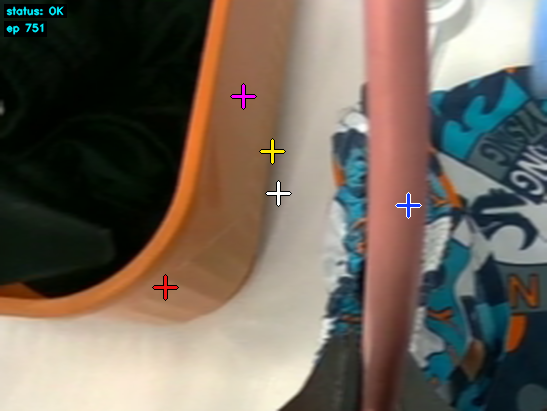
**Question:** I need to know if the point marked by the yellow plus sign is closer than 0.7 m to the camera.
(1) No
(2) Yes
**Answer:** (2)

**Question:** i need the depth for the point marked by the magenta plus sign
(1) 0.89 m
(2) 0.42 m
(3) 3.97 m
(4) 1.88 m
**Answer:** (2)

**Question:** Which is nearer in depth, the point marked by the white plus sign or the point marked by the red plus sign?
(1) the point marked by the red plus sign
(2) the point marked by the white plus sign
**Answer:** (1)

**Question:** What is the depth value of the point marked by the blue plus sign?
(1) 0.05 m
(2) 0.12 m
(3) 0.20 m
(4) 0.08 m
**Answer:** (4)

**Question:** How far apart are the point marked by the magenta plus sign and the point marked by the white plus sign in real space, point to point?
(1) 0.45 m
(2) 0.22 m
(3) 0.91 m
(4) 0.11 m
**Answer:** (4)

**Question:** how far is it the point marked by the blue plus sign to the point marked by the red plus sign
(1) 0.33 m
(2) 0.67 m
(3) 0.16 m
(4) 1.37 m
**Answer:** (1)

